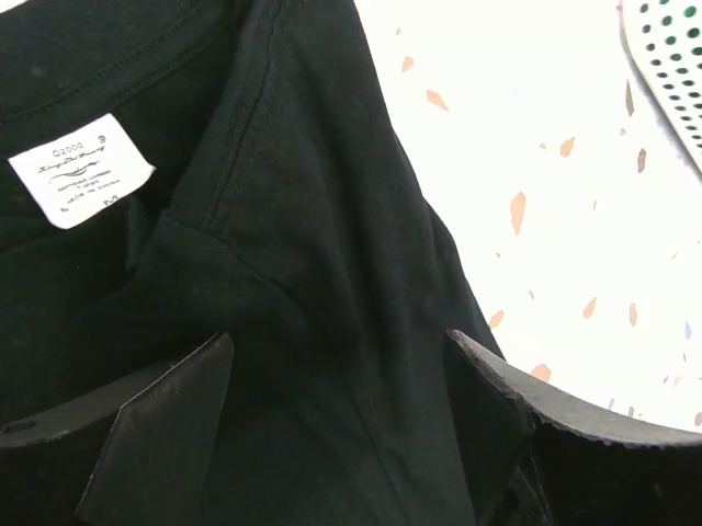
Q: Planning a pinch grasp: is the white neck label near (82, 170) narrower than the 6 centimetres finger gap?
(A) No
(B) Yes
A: B
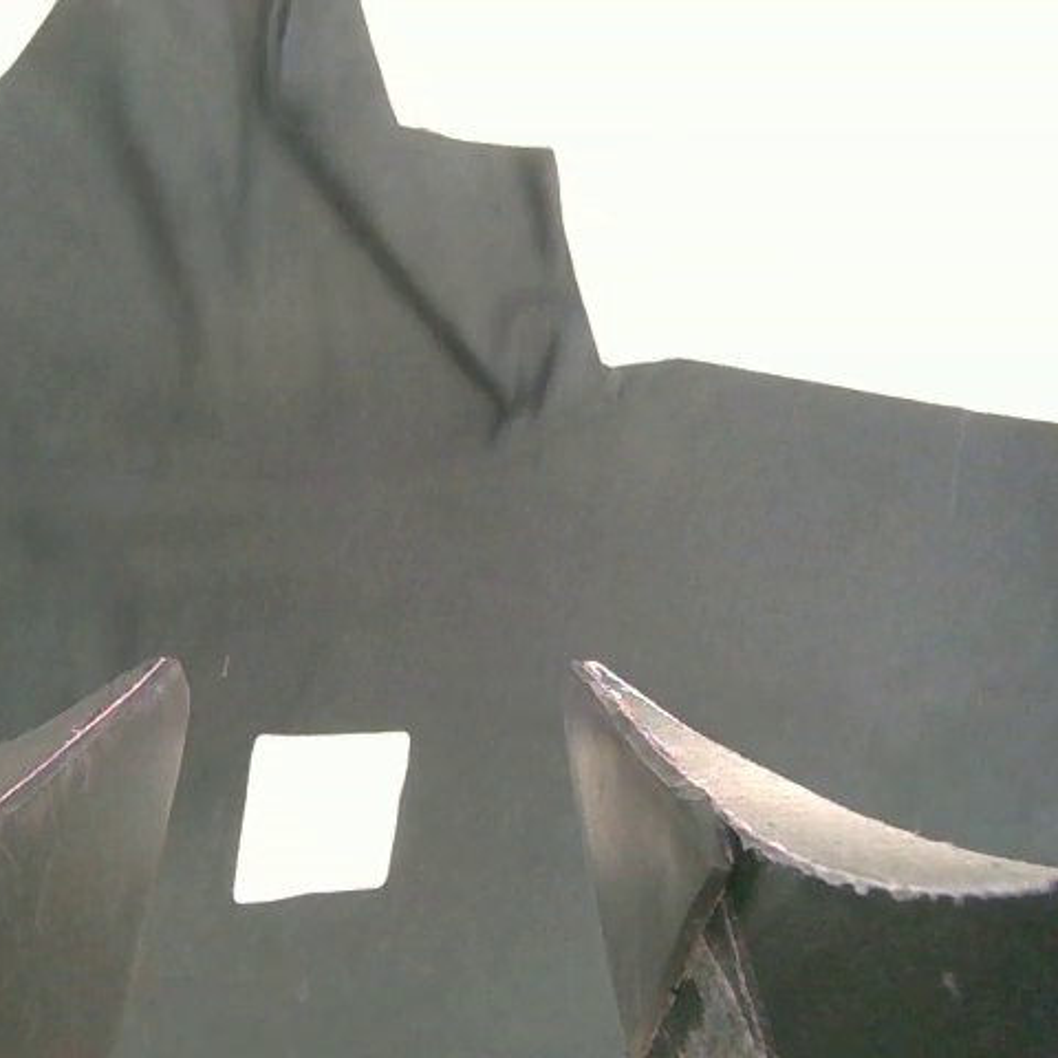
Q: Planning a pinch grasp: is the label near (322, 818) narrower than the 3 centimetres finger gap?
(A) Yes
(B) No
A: B
